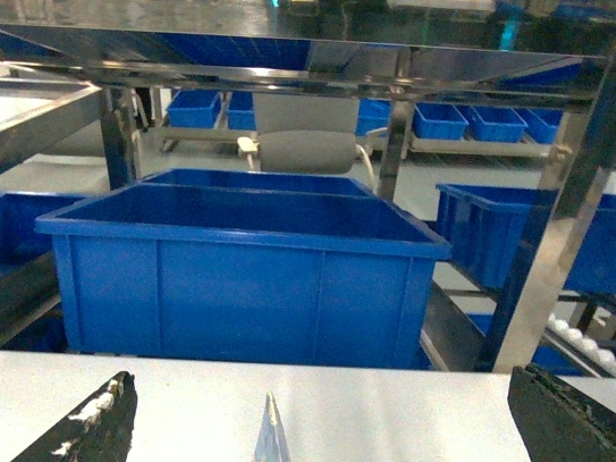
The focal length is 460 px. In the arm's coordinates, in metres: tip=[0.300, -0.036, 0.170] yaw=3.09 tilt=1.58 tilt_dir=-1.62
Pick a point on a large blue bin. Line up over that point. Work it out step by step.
Large blue bin: pixel (176, 271)
Spot straight below the gripper: below the picture
Gap right in the picture ≈ -0.126 m
Gap up in the picture ≈ 0.381 m
Picture right, in the arm's axes = (cos(yaw), sin(yaw)) = (cos(3.09), sin(3.09)) = (-0.999, 0.052)
Picture up, in the arm's axes = (-sin(yaw), cos(yaw)) = (-0.052, -0.999)
Move = gap right * picture right + gap up * picture up = -0.126 * (-0.999, 0.052) + 0.381 * (-0.052, -0.999) = (0.106, -0.387) m
Goal = tip + move = (0.300, -0.036) + (0.106, -0.387) = (0.406, -0.423) m
Length of the move = sqrt(0.106^2 + (-0.387)^2) = 0.401 m
Lined up already (within 0.02 m)? 0.401 >= 0.02, so no
